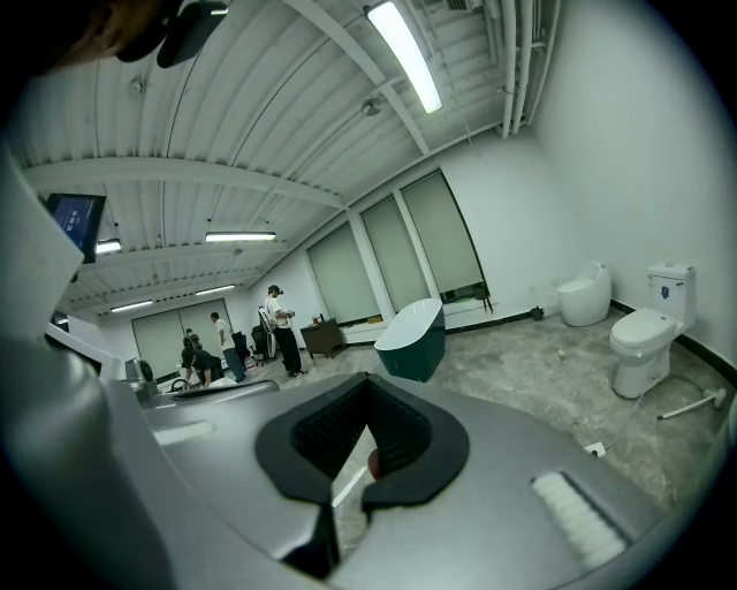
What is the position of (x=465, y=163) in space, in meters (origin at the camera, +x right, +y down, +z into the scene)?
(1.428, -1.882, 2.089)

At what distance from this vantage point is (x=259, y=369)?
3862mm

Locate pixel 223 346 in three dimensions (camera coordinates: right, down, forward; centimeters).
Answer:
(-333.6, 131.6, 317.6)

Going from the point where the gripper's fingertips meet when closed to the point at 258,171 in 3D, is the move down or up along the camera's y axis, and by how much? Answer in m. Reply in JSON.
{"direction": "up", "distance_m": 1.464}

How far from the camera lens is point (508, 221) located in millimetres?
1952

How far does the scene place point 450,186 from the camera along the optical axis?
2.290 metres

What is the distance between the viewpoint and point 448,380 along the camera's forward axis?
4.951 ft

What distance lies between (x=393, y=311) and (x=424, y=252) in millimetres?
1186

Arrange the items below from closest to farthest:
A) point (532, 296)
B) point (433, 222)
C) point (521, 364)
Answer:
point (521, 364)
point (532, 296)
point (433, 222)

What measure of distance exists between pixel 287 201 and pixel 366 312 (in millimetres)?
2538

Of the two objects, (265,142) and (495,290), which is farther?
(495,290)

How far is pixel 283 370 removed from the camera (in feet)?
11.084

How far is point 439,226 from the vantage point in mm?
2576

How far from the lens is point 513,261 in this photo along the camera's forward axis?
2.014 metres

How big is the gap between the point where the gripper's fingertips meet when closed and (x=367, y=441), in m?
1.467

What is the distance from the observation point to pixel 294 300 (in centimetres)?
452.3

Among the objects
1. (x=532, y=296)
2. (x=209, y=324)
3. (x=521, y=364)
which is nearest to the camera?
(x=521, y=364)

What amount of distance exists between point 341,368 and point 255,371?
2833mm

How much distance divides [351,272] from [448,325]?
2112 mm

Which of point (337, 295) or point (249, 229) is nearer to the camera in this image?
point (249, 229)

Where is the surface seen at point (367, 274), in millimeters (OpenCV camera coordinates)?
(-48, -259, 3264)

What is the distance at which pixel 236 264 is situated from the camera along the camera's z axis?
3.909 meters

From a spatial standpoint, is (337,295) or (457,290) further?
(337,295)

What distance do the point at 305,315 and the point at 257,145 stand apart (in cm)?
378.1

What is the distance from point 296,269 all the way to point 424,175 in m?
3.573

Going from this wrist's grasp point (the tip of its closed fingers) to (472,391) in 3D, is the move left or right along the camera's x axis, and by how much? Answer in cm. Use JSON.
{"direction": "right", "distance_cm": 86.9}

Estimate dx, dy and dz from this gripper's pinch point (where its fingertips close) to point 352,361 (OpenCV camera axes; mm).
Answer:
(-299, 1215, 2790)
